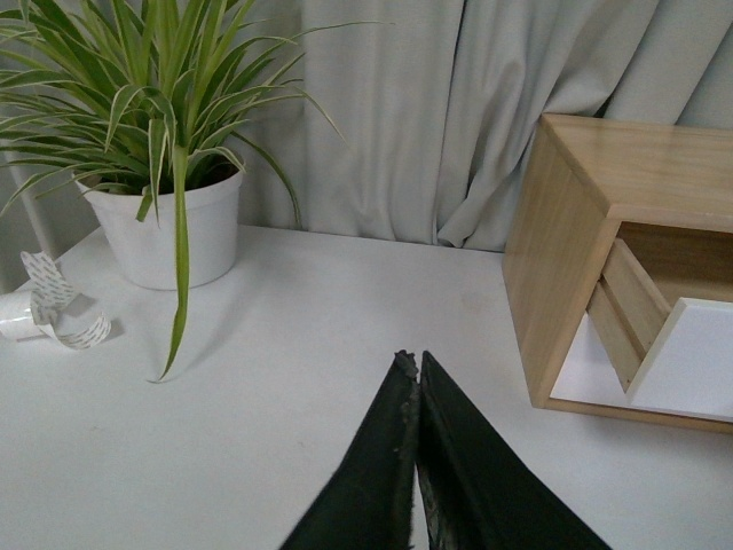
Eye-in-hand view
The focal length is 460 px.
| the spot at pixel 601,476 camera distance | 369 mm |
| camera-to-spot at pixel 446,402 distance | 79 mm |
| distance from camera to the cabinet at 572,246 | 367 mm |
| the spot at pixel 286,144 depth from viewpoint | 607 mm |
| camera-to-spot at pixel 471,336 distance | 507 mm |
| estimated 3D distance, the cabinet at 572,246 to the spot at pixel 446,402 | 329 mm |
